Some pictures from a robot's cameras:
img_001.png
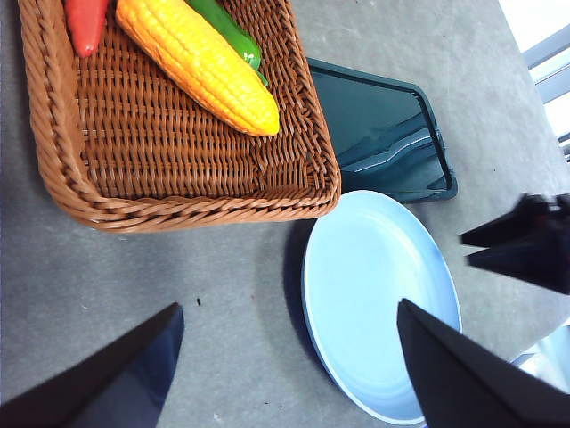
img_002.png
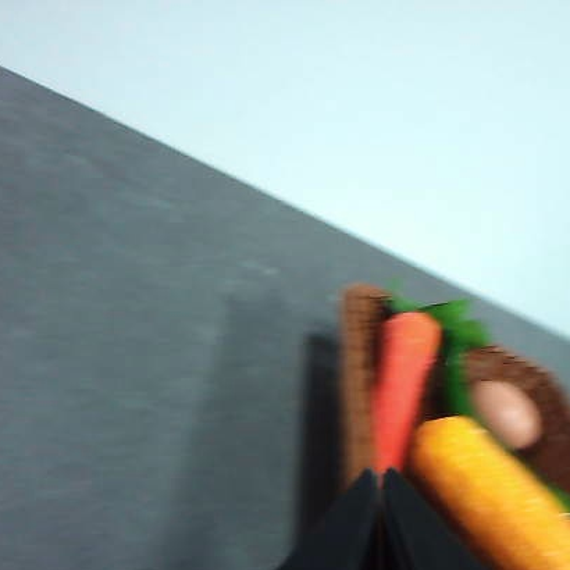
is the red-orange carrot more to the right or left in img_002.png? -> Right
